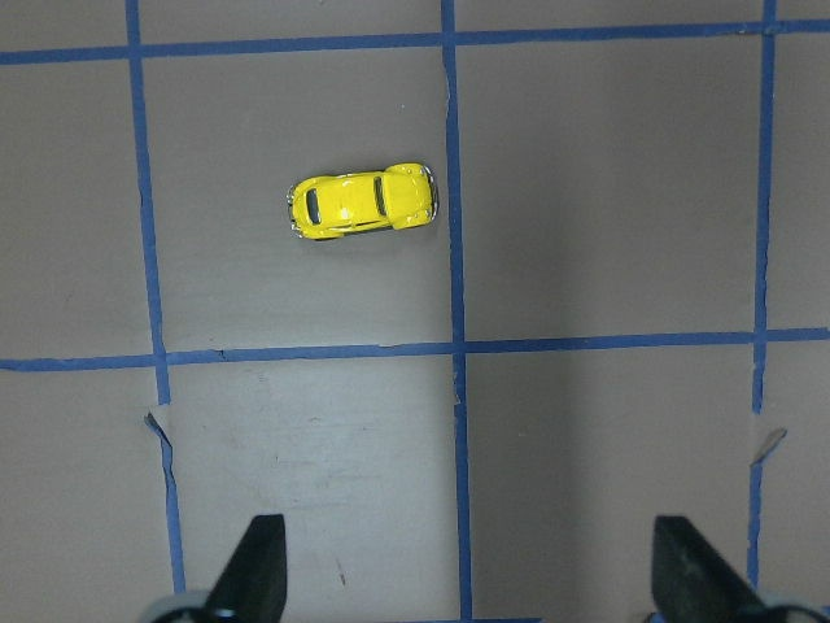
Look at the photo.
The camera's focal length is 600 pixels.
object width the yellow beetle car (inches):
1.7
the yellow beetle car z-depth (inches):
17.4
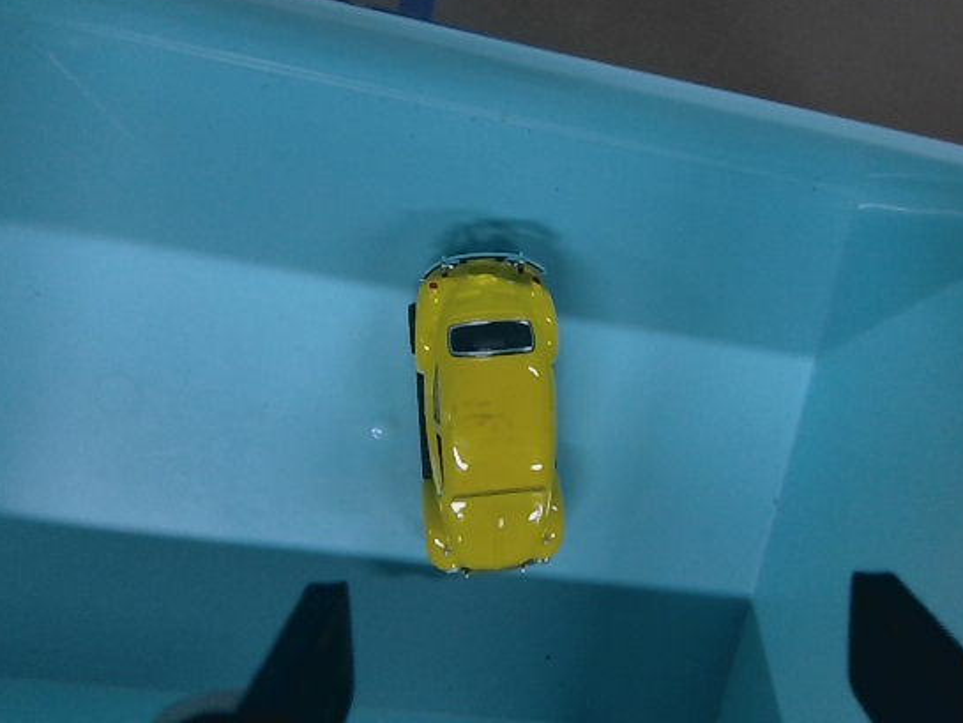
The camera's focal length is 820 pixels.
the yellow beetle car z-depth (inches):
9.7
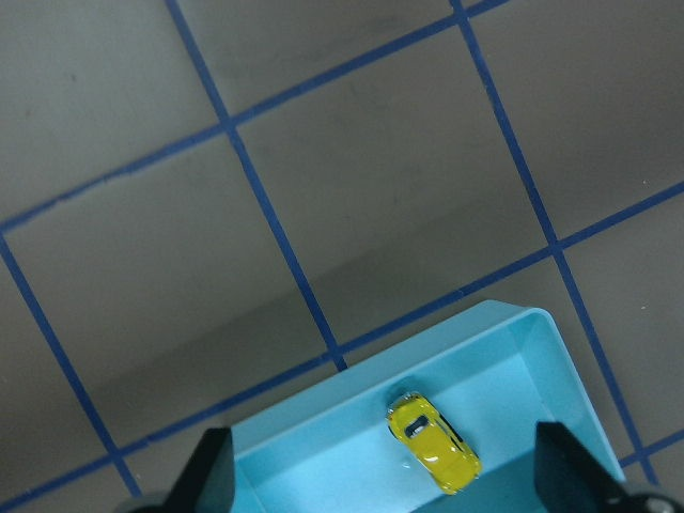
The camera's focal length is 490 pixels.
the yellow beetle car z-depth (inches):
17.9
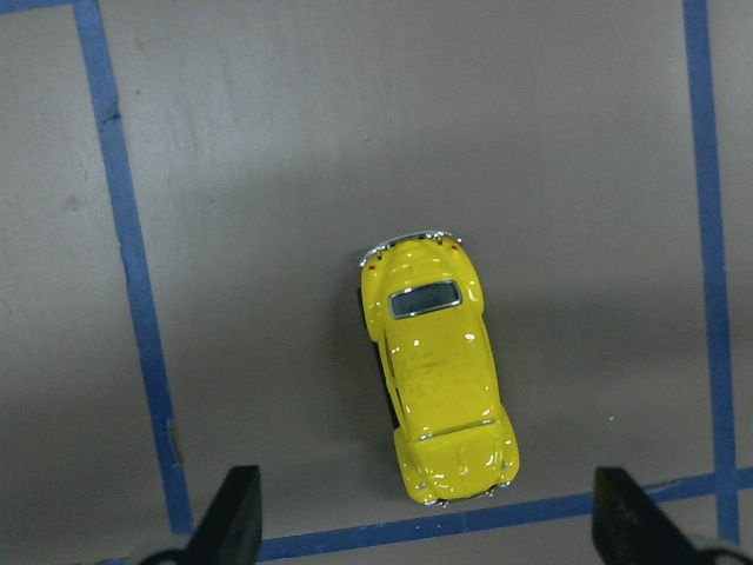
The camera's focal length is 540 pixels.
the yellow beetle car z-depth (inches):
7.6
